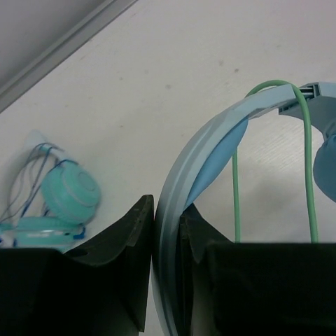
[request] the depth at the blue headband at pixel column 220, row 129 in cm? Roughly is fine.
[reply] 12 centimeters
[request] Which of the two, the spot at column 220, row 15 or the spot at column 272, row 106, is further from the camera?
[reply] the spot at column 220, row 15
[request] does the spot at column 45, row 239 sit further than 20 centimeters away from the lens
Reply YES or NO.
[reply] YES
